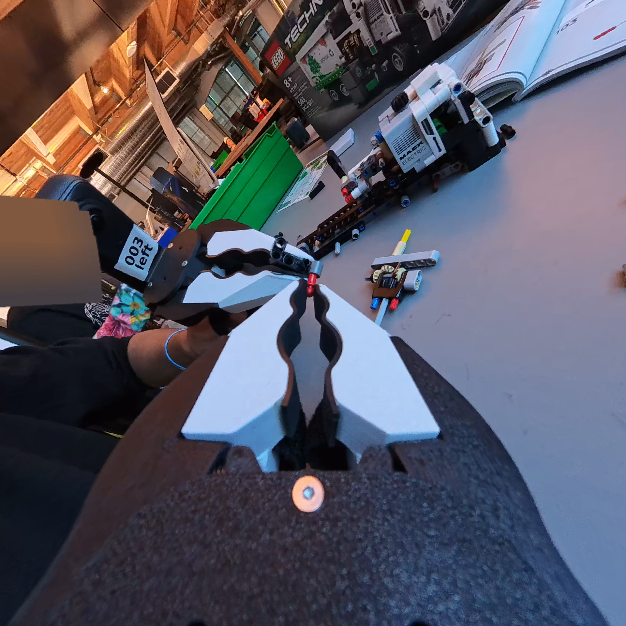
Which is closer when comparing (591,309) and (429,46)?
(591,309)

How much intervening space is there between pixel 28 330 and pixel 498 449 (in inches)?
49.11

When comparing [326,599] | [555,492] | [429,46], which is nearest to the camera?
[326,599]

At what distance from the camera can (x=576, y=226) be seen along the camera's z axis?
13.6 centimetres

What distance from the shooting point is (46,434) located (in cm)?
23.5

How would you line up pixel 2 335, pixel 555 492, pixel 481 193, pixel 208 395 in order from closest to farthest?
1. pixel 208 395
2. pixel 555 492
3. pixel 481 193
4. pixel 2 335

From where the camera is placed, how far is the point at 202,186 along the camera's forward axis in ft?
4.111

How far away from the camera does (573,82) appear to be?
0.187m

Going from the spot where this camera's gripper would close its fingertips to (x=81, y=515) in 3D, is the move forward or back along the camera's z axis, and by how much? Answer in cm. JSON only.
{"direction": "back", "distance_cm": 10.2}

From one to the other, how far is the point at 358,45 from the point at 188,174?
13.616ft

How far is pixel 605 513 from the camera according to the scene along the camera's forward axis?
0.085 metres

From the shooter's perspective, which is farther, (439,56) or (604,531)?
(439,56)

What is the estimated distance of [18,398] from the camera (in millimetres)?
281

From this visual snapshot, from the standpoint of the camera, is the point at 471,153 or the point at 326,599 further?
the point at 471,153

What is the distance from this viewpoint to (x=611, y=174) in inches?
5.39

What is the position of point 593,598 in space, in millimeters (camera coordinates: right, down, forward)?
(84, 85, 78)

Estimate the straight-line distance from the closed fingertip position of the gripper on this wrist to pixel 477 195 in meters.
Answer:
0.148

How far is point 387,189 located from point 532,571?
25.0 cm

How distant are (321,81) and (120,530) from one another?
640 mm

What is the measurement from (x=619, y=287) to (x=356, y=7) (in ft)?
1.692

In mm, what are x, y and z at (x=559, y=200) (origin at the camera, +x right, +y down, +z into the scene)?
(140, -64, 150)

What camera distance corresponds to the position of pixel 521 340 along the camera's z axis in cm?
12.6

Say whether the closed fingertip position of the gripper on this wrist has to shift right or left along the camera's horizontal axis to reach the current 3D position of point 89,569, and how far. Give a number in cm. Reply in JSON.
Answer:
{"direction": "left", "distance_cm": 3.4}

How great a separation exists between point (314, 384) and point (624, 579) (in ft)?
0.525

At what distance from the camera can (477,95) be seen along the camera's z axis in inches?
9.00

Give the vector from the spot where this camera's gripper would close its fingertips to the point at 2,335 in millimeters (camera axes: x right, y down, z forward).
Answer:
(-603, 60, 357)

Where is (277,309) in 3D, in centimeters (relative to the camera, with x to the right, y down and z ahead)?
(-1.5, -0.1, 10.9)
